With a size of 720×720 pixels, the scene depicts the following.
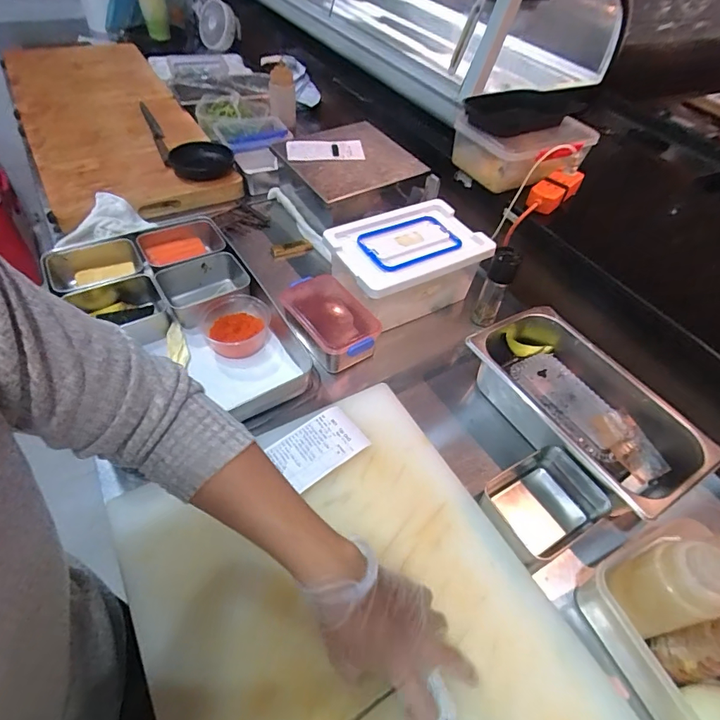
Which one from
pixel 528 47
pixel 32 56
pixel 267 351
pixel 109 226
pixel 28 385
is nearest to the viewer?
pixel 28 385

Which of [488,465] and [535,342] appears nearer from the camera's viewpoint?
[488,465]

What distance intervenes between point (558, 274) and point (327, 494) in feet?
1.844

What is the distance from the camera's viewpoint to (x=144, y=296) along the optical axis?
0.759 m

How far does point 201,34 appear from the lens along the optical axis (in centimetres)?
156.0

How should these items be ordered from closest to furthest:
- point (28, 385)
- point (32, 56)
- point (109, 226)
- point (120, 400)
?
point (28, 385), point (120, 400), point (109, 226), point (32, 56)

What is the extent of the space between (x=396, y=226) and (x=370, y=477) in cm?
44.5

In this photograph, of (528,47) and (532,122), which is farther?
(528,47)

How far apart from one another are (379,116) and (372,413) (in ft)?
2.688

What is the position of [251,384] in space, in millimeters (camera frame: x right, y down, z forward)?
(-165, 37, 672)

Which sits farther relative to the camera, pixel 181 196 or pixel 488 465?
pixel 181 196

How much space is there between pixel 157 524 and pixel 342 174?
706mm

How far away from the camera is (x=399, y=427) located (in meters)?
0.621

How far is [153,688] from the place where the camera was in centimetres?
42.8

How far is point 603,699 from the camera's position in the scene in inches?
16.73

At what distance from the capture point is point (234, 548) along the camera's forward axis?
1.644 ft

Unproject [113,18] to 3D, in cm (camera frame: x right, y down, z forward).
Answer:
(-84.7, -117.0, 151.1)

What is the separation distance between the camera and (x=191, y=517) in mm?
517

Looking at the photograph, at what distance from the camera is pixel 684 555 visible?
40.0 centimetres

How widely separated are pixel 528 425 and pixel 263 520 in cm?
40.3

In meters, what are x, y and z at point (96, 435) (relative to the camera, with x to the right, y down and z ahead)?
(-0.195, 0.056, 0.327)

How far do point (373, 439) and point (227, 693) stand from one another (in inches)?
12.37

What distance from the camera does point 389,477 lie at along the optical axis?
0.573 meters
